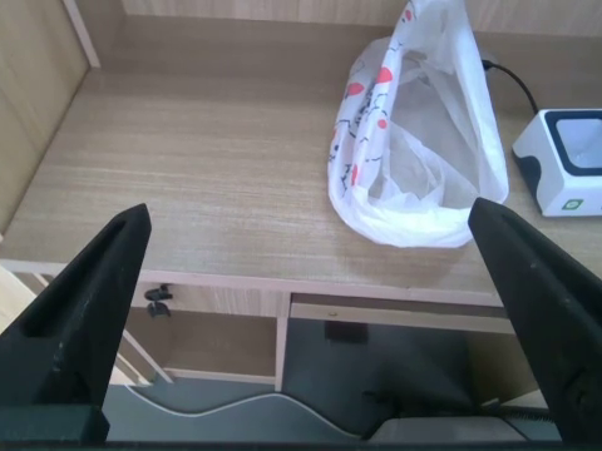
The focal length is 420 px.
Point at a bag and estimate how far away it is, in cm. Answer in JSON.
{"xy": [415, 158], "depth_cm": 50.6}
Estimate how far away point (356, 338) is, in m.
1.120
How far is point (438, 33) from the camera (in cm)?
55.0
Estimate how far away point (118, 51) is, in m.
0.634
